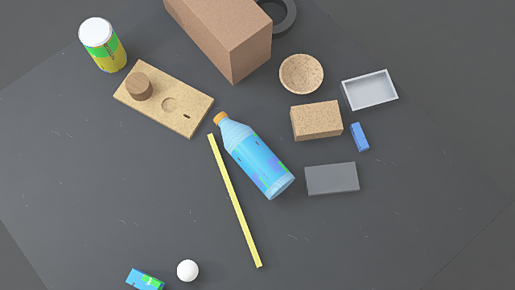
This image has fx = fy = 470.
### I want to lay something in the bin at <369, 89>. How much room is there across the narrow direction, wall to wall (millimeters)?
61

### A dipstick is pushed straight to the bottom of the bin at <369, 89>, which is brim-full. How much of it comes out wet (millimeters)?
19

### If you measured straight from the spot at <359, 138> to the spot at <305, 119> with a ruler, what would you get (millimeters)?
118

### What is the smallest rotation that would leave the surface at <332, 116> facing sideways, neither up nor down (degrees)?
90

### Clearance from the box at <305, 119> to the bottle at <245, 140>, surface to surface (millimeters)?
58

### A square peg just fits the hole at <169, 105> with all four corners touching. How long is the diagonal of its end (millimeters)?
35

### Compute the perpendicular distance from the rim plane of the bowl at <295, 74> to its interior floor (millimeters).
28

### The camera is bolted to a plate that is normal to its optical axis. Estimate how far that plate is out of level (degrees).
17

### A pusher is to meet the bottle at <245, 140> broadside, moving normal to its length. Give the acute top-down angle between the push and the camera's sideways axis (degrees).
41

